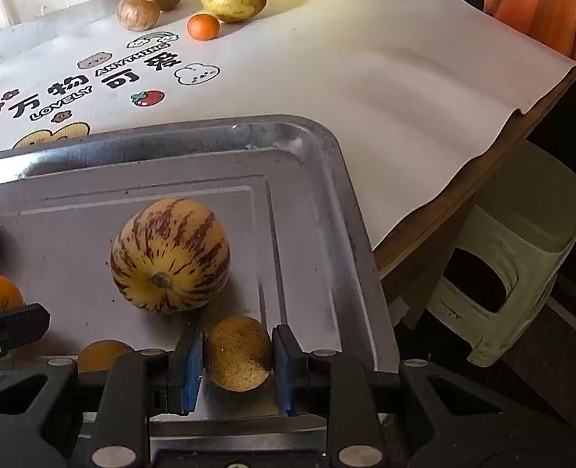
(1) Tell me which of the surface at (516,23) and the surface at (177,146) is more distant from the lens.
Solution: The surface at (516,23).
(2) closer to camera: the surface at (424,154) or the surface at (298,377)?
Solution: The surface at (298,377).
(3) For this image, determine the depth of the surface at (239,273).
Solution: Approx. 0.210 m.
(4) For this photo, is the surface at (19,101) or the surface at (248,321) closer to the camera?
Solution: The surface at (248,321).
